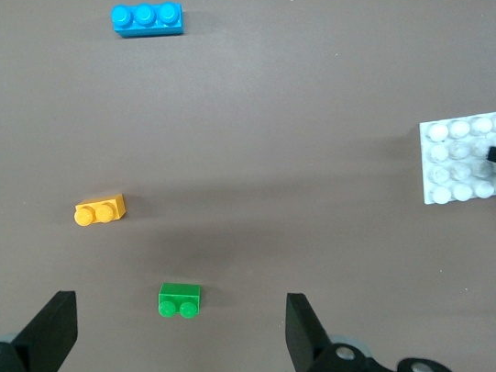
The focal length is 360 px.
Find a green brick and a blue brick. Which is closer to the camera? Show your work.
Green brick: pixel (177, 298), depth ≈ 54.1 cm
Blue brick: pixel (146, 19), depth ≈ 47.8 cm
Compare the depths: 47.8 < 54.1
Closer: blue brick
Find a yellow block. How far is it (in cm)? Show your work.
Pixel: (107, 208)
Endpoints: (74, 214), (124, 206)
Size in pixels = √((124 − 74)² + (214 − 206)²) = 51 px
Actual size ≈ 7.2 cm
Depth = focal length × actual size ÷ size in pixels = 360 × 7.2 ÷ 51 = 50.8 cm
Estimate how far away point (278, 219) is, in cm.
56.0
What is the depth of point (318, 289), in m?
0.575
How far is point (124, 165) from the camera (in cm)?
55.2
